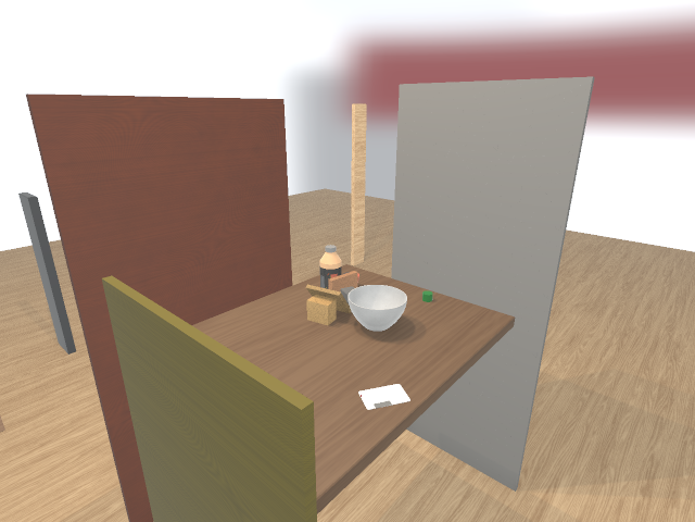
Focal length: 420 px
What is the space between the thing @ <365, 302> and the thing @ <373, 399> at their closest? 18.0 cm
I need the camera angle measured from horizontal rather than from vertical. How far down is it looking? 20 degrees
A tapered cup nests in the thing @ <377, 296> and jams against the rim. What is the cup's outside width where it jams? 14.0 cm
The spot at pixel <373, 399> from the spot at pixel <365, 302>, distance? 33.9 cm
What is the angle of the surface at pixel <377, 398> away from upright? 90 degrees
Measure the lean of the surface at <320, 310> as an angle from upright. 1 degree
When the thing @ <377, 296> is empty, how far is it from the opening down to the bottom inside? 7.2 cm
